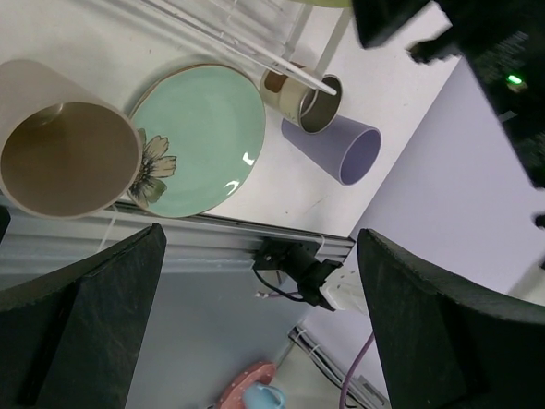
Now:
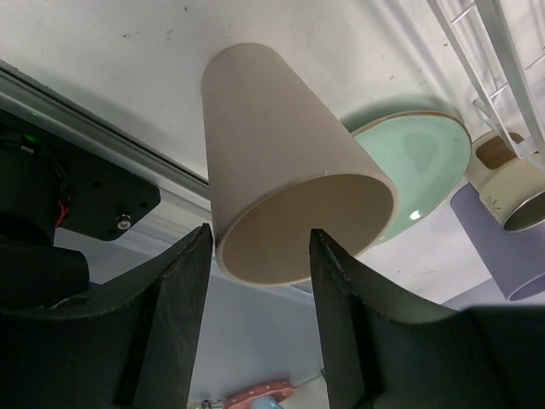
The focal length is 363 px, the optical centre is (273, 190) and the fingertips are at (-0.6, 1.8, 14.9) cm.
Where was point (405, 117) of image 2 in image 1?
[175, 76]
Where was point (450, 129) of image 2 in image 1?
[219, 73]
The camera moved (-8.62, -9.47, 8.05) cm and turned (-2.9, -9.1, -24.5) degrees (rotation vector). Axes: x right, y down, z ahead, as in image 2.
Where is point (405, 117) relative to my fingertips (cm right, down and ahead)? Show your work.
In image 1: (175, 76)
Lens distortion: small
Without the rotation = (175, 76) rotated by (2.9, 9.1, 24.5) degrees = (291, 40)
Parallax in x = 291 - 405 = -114 px
Pixels from centre = 291 - 273 = 18 px
Depth = (focal length * move right - pixels from centre * move ahead) / parallax = (363 * (-8.62) - 18 * 8.05) / (-114) = (-3129.06 - 144.9) / (-114) = -3273.96 / (-114) = 28.7 cm
Right of the camera = (x - centre x) * depth / focal length = (405 - 273) * 28.7 / 363 = 10.4 cm
Down from the camera = (y - centre y) * depth / focal length = (117 - 190) * 28.7 / 363 = -5.8 cm
Offset = (right, down, depth) - fingertips = (10.4, -5.8, 28.7) - (-0.6, 1.8, 14.9) = (11.0, -7.6, 13.8) cm
Is that point where the fingertips would close? no
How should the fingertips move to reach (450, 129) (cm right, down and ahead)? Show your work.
In image 1: (219, 73)
Lens distortion: small
Without the rotation = (219, 73) rotated by (2.9, 9.1, 24.5) degrees = (333, 53)
Parallax in x = 333 - 450 = -117 px
Pixels from centre = 333 - 273 = 60 px
Depth = (focal length * move right - pixels from centre * move ahead) / parallax = (363 * (-8.62) - 60 * 8.05) / (-117) = (-3129.06 - 483) / (-117) = -3612.06 / (-117) = 30.9 cm
Right of the camera ~ 15.2 cm
Down from the camera ~ -5.3 cm
Offset = (right, down, depth) - fingertips = (15.2, -5.3, 30.9) - (-0.6, 1.8, 14.9) = (15.8, -7.1, 16.0) cm
Is that point where the fingertips would close? no
